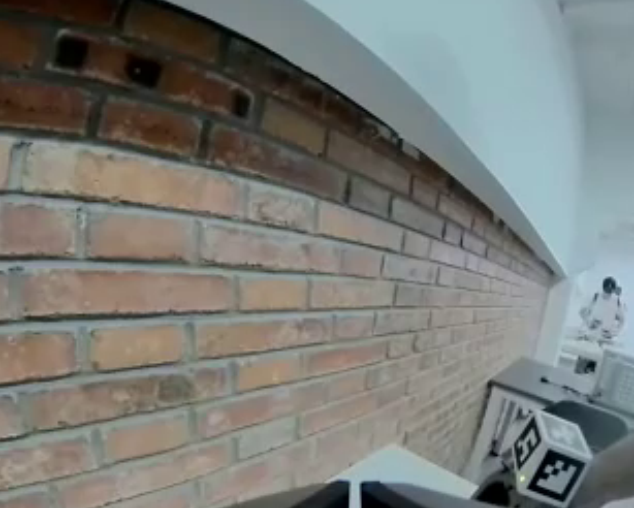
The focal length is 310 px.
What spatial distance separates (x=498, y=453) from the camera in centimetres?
169.9

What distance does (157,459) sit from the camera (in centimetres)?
31.6

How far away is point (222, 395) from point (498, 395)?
1429 mm

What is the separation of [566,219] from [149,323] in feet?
7.396

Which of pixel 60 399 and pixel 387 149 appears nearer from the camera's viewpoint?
pixel 60 399

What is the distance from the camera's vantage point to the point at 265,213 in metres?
0.422

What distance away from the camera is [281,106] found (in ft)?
1.400

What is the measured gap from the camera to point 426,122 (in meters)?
0.466

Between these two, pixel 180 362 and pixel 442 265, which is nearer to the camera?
pixel 180 362

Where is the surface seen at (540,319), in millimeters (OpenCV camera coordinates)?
(1880, 467, 2221)

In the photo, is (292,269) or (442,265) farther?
(442,265)

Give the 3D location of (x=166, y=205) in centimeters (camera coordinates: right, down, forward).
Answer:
(-16.4, -5.8, 33.5)

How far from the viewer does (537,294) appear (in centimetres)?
193.2

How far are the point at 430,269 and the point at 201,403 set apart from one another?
600mm

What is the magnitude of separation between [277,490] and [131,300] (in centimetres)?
41.5

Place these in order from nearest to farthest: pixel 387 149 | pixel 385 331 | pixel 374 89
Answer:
pixel 374 89
pixel 387 149
pixel 385 331

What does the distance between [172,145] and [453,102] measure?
1.309 feet

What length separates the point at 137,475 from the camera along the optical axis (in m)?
0.296

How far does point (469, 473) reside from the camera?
1.337m

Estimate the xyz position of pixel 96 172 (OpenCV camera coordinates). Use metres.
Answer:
(-0.217, -0.090, 0.284)

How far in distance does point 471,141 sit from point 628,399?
1420mm

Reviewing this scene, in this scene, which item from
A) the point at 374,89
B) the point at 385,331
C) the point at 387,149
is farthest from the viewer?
the point at 385,331

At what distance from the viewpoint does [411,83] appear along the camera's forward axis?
378 mm
